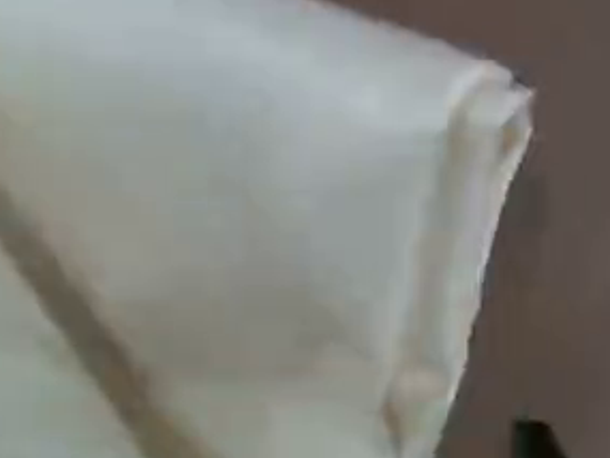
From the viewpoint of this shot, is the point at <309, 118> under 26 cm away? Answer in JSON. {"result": true}
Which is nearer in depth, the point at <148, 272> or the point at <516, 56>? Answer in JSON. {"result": "point at <148, 272>"}
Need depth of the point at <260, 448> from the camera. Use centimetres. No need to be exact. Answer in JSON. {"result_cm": 15}
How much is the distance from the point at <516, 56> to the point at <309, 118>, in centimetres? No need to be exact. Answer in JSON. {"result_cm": 8}
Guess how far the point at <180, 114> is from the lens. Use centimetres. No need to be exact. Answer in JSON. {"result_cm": 14}
